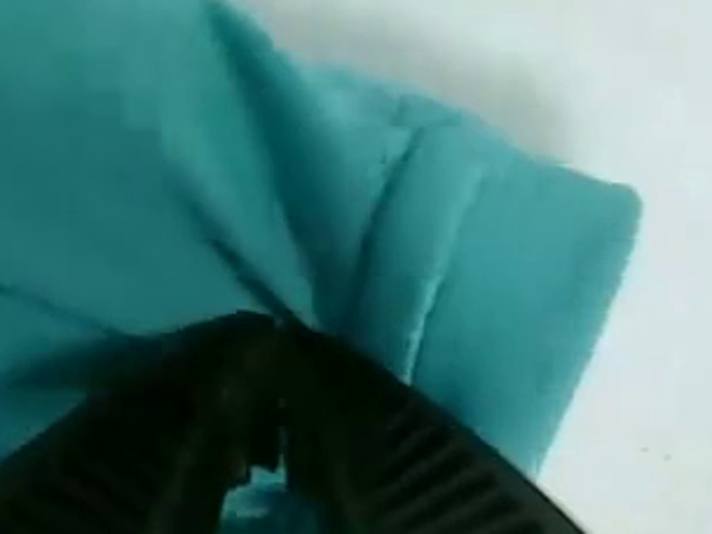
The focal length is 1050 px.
Let me check the distance from the surface at column 176, row 352 to the surface at column 614, row 64. In centimeters, please. around 6.2 centimetres
How far away from the viewer does the surface at column 176, row 352 sit (centimeters)? around 11.8 centimetres
How far from the camera would you say the surface at column 600, row 172 is (centimeters)? around 12.9 centimetres
The surface at column 436, row 254 is how far from the camera (centimeters)? around 11.8 centimetres
More than 20 centimetres between the camera and the surface at column 101, row 268? no
distance camera the surface at column 195, row 141
In centimeters, please. around 11.5 centimetres
whats closer to the camera the surface at column 476, row 516 or the surface at column 614, row 64 the surface at column 476, row 516
